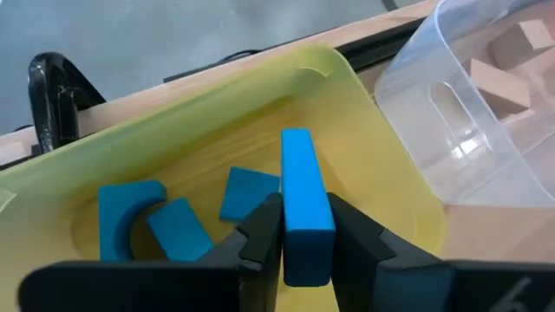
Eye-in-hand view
Q: Assuming grippers parked at each side edge of the image and the closer one picks things up, will the left gripper pick up the yellow bin at (x=381, y=165)?
A: no
Q: If the camera turned away from the yellow bin at (x=381, y=165) by mistake, from which edge of the view would the yellow bin at (x=381, y=165) leave, right or left?
A: right
